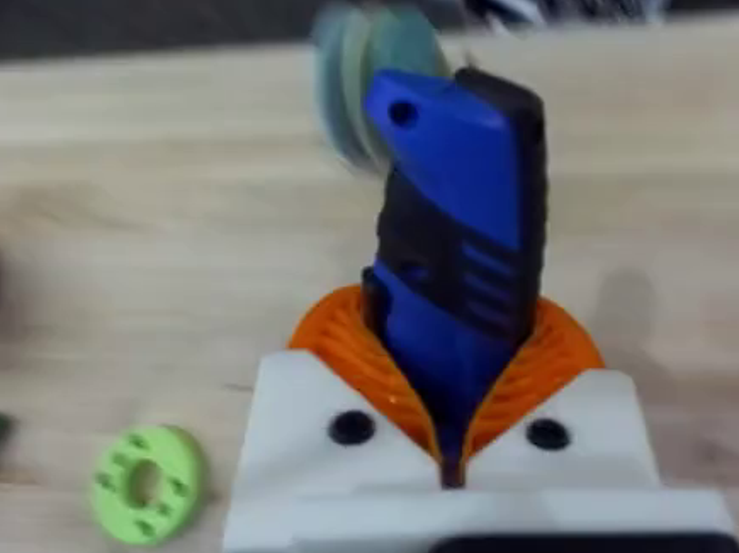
Need depth of pixel column 55, row 389 from the camera.
a: 11.1 inches
b: 23.1 inches
c: 16.0 inches
d: 7.7 inches
Answer: b
checking depth order, pixel column 119, row 107 or the screwdriver at column 454, row 241 nearer the camera?
a: pixel column 119, row 107
b: the screwdriver at column 454, row 241
Answer: b
I want to know how far pixel column 389, row 85 is from the screwdriver at column 454, row 241.
a: 1.7 inches
b: 3.6 inches
c: 7.6 inches
Answer: a
Q: distance between pixel column 119, row 107 and pixel column 172, row 318?
a: 2.8 inches
b: 1.5 inches
c: 5.1 inches
d: 9.2 inches
Answer: d
Guess how far pixel column 474, row 206 is from the lens.
a: 12.6 inches
b: 1.5 inches
c: 3.0 inches
d: 6.1 inches
Answer: d
Need depth of pixel column 418, row 156 from the camera.
a: 6.2 inches
b: 2.8 inches
Answer: a
